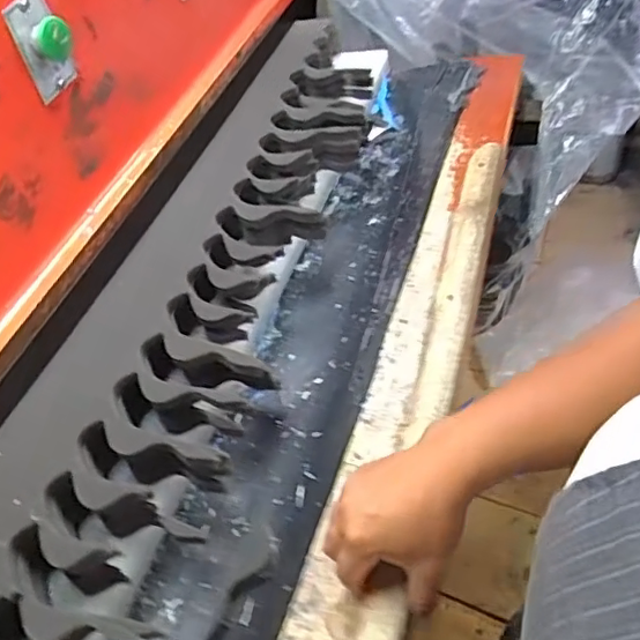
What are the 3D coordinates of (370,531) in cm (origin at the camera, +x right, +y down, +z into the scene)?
(3.3, 14.5, 44.3)

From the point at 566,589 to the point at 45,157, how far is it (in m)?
0.587

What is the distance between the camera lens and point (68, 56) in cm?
61.8

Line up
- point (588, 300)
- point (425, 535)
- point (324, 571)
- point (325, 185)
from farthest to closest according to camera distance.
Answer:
point (588, 300) > point (325, 185) > point (324, 571) > point (425, 535)

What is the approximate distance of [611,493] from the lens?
284mm

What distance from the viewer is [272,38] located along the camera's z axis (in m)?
1.094

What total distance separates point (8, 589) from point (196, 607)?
15.4 cm

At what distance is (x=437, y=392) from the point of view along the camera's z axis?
1.946ft

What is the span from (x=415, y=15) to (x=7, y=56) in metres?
0.785

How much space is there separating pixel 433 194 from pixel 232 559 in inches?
20.80

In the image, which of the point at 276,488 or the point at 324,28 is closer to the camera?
the point at 276,488

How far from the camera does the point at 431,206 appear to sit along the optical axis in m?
0.844

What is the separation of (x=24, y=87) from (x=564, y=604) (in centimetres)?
58.8

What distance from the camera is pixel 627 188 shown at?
2.418 metres

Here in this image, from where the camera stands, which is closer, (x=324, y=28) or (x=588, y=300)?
(x=324, y=28)

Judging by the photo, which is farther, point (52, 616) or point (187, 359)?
point (187, 359)

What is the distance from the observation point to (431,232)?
80.9 centimetres

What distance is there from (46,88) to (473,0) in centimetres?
83.5

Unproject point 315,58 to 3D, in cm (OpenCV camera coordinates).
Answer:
(-1.1, -42.0, 105.4)

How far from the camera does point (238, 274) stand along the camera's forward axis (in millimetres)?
741

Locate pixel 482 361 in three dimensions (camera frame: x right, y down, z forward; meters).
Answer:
(0.455, 0.121, 1.904)

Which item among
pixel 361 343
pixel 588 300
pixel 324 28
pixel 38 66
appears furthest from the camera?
pixel 588 300

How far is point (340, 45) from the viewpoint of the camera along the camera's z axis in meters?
1.107
